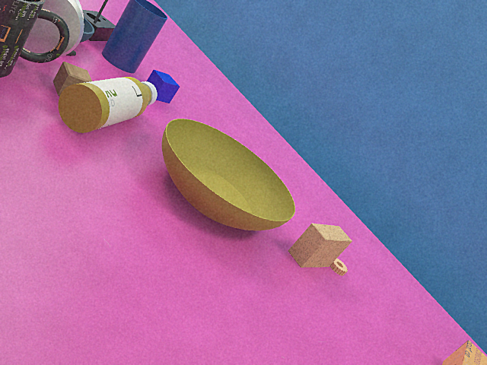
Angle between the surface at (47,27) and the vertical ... 0 deg
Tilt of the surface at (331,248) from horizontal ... 90 deg
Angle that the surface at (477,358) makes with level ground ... 0 deg
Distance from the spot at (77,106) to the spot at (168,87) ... 225 mm
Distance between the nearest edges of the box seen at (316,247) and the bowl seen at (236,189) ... 23 mm
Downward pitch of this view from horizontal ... 21 deg
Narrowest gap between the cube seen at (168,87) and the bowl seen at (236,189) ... 121 mm
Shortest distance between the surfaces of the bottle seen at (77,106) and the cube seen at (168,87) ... 64 mm
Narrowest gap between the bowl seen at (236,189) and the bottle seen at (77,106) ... 42 mm
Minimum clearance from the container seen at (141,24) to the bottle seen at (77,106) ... 99 mm
